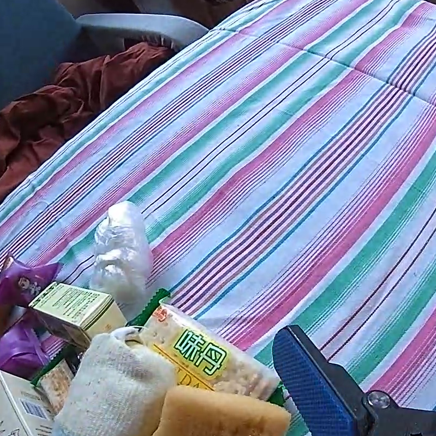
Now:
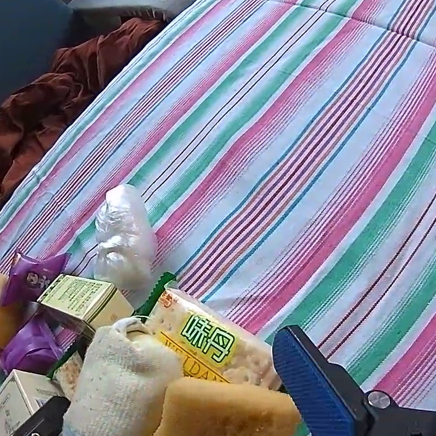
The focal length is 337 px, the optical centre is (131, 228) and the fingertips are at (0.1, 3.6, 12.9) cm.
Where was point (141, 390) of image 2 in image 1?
[139, 395]
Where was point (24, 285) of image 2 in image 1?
[15, 288]
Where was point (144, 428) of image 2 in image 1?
[139, 432]
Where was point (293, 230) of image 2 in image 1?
[284, 259]
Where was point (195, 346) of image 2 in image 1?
[187, 359]
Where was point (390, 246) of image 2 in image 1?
[373, 279]
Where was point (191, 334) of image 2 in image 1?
[184, 348]
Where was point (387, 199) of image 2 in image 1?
[372, 238]
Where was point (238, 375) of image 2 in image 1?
[228, 388]
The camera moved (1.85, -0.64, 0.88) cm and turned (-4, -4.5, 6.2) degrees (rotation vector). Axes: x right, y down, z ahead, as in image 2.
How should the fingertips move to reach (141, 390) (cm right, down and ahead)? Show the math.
In image 1: (139, 395)
Lens distortion: significant, but it mostly cancels in the depth
Without the rotation = (139, 395) rotated by (4, 4.5, -6.2) degrees = (181, 365)
Shift in x = 181 - 141 = 40 px
Pixels from centre = 181 - 131 = 50 px
Depth = (focal length × move right - pixels from centre × move ahead) / shift = (337 × 1.85 - 50 × 0.88) / 40 = (623.45 - 44) / 40 = 579.45 / 40 = 14.5 cm
Right of the camera ≈ 0.4 cm
Down from the camera ≈ 7.6 cm
Offset = (right, down, depth) - fingertips = (0.4, 7.6, 14.5) - (0.1, 3.6, 12.9) = (0.3, 4.0, 1.6) cm
Between the fingers? no
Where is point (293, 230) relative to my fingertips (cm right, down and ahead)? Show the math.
In image 1: (284, 259)
Lens distortion: significant, but it mostly cancels in the depth
Without the rotation = (284, 259) rotated by (4, 4.5, -6.2) degrees = (318, 217)
Shift in x = 318 - 293 = 25 px
Pixels from centre = 318 - 131 = 187 px
Depth = (focal length × move right - pixels from centre × move ahead) / shift = (337 × 1.85 - 187 × 0.88) / 25 = (623.45 - 164.56) / 25 = 458.89 / 25 = 18.4 cm
Right of the camera ≈ 9.7 cm
Down from the camera ≈ 0.1 cm
Offset = (right, down, depth) - fingertips = (9.7, 0.1, 18.4) - (0.1, 3.6, 12.9) = (9.6, -3.5, 5.5) cm
Between the fingers? no
